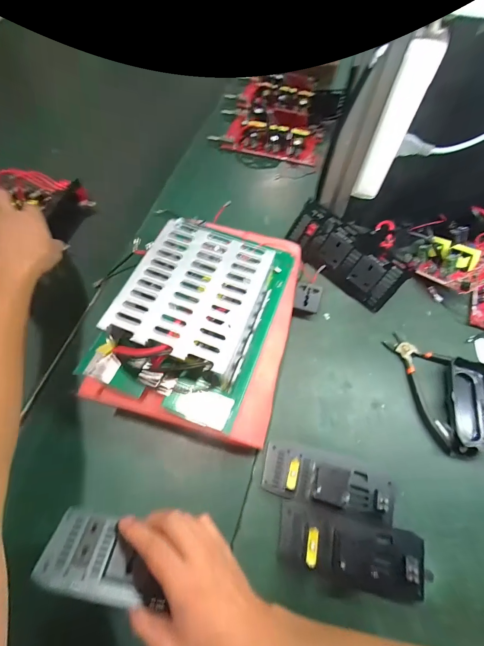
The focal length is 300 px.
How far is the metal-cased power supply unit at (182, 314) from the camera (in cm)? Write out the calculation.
Edges: (217, 224), (170, 425)
Actual span: about 24.2 cm
Span in pixels = sqrt((217 - 170)^2 + (425 - 224)^2) = 206 px
Depth = focal length * actual span / span in pixels = 300 * 24.2 / 206 = 35.2 cm
